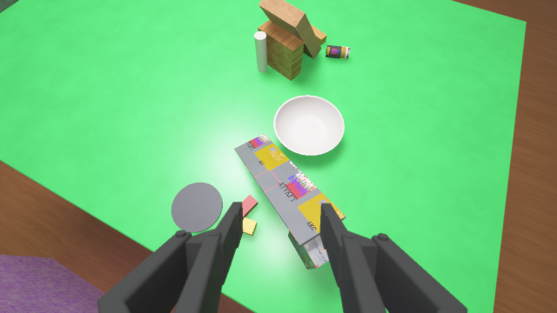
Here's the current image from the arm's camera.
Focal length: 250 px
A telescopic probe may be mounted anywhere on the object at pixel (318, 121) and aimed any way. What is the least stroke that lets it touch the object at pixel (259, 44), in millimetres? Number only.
114
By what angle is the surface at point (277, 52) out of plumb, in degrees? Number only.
0
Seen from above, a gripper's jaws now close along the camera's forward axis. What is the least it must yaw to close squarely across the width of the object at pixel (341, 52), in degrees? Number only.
8
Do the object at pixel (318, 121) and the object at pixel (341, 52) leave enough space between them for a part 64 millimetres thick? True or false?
true
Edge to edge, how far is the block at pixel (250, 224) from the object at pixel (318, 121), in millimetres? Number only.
134
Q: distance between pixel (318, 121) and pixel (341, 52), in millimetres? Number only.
181
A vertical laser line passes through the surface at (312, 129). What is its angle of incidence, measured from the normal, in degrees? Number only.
0
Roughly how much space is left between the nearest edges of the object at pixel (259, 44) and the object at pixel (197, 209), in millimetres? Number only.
276
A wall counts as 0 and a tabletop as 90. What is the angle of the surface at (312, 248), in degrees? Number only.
89
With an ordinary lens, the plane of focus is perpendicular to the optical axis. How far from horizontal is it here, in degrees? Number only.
25
